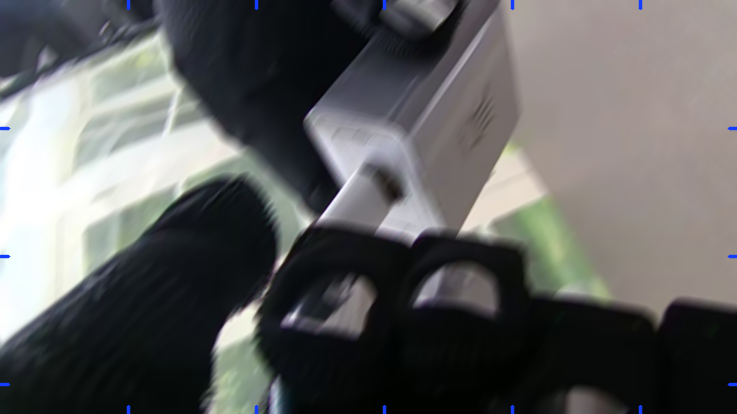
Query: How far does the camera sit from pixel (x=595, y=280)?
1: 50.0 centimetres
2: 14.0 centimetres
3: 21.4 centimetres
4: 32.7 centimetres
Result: 1: 50.0 centimetres
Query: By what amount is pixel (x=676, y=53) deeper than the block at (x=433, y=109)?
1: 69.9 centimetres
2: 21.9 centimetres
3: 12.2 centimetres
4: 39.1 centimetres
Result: 3: 12.2 centimetres
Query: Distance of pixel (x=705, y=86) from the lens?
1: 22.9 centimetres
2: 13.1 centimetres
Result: 1: 22.9 centimetres
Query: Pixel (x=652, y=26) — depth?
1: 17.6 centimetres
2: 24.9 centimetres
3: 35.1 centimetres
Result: 2: 24.9 centimetres
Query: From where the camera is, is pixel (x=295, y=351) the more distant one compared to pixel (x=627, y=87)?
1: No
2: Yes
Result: 1: No
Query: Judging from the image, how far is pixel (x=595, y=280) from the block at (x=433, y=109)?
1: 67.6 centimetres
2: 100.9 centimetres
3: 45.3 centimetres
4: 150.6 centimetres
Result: 3: 45.3 centimetres
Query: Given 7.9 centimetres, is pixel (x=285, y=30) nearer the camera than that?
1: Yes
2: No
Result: 2: No
